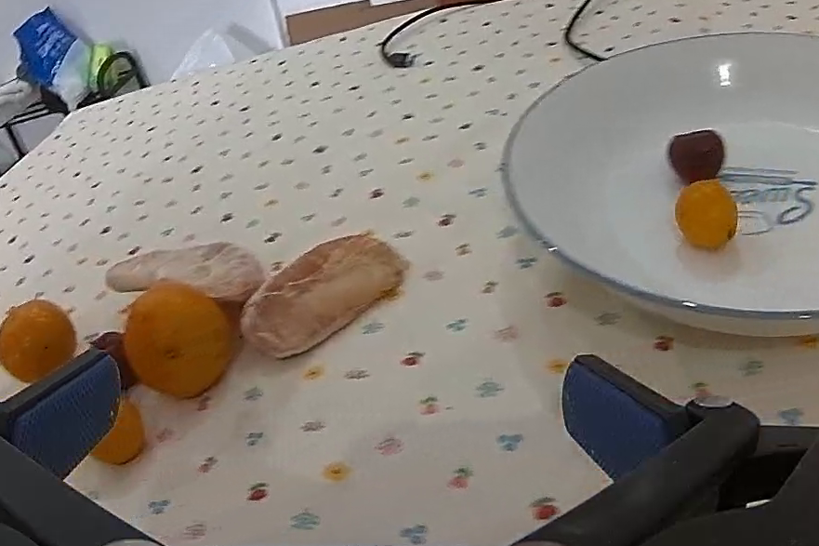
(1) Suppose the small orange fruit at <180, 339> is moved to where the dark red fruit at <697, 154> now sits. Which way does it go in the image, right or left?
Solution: right
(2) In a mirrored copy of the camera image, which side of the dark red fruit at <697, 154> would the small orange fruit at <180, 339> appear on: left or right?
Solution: right
